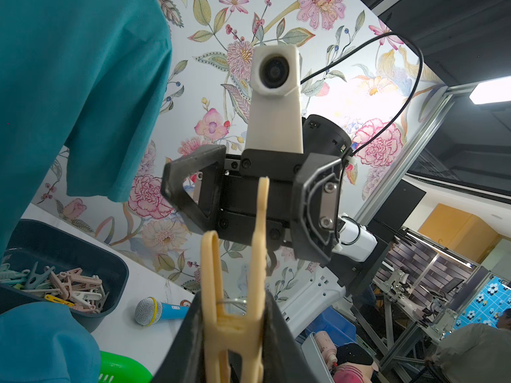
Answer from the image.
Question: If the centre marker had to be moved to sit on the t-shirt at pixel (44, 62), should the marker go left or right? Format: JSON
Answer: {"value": "left"}

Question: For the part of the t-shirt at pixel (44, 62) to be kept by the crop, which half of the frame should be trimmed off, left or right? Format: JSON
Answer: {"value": "right"}

